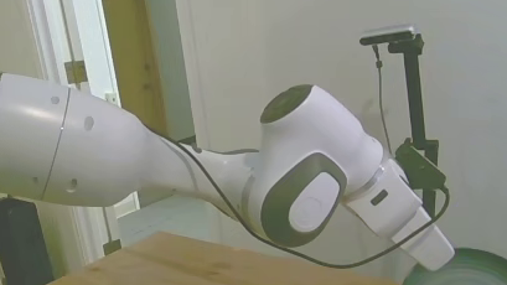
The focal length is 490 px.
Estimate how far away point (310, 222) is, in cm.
52.2
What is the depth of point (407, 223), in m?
0.544
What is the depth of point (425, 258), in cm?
55.1
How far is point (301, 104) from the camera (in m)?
0.520
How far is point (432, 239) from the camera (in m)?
0.542
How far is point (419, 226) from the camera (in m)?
0.539
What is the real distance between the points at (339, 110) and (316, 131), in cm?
3.8
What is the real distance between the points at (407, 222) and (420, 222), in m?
0.014
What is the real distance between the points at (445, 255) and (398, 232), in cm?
6.1
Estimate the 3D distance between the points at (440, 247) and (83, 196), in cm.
38.7
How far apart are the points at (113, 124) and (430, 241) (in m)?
0.364
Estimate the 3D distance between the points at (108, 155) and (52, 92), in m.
0.071
